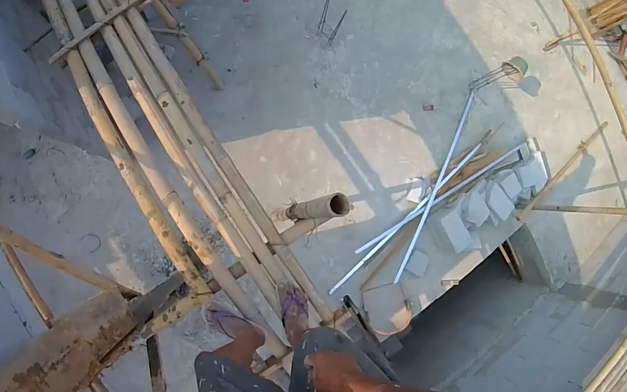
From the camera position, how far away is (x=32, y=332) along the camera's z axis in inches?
25.64

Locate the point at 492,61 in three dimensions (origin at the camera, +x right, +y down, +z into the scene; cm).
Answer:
(183.4, -144.7, 342.9)

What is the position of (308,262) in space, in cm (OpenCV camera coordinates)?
(-3.8, 52.2, 292.4)

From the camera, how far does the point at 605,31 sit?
385.7cm

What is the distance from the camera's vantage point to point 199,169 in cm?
131.1

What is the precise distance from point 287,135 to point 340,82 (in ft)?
2.330

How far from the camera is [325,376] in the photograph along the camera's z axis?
1.975 ft

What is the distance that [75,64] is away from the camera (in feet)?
3.907

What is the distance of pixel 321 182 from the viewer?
2.993 metres

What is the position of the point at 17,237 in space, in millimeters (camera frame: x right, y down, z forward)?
(-869, 89, 846)

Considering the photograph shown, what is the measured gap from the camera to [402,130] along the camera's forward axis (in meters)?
3.127

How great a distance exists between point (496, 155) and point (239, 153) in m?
2.285

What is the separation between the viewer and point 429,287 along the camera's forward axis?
3.136 m

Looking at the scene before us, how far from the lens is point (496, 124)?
129.19 inches
